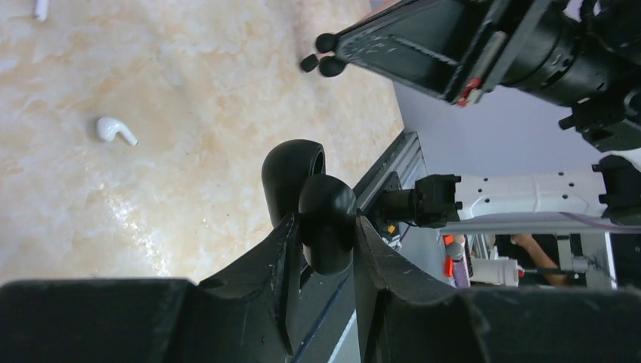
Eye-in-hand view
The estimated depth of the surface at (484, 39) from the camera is 0.20 m.
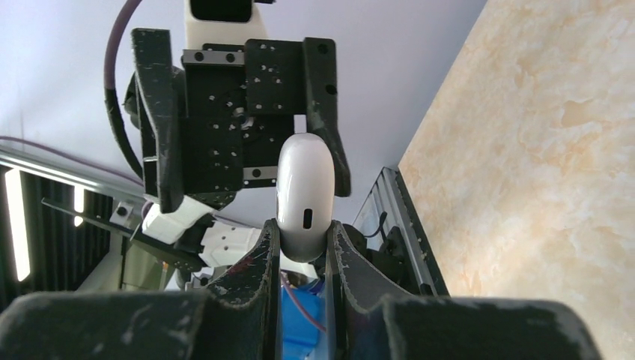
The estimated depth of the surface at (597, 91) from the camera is 0.29 m.
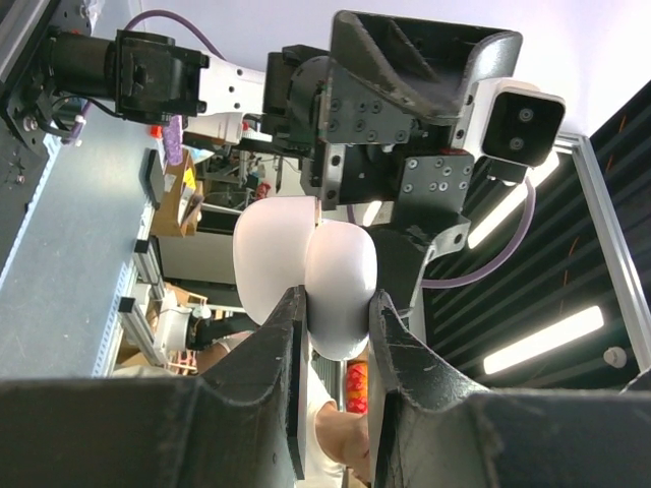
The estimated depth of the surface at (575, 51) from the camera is 0.76 m.
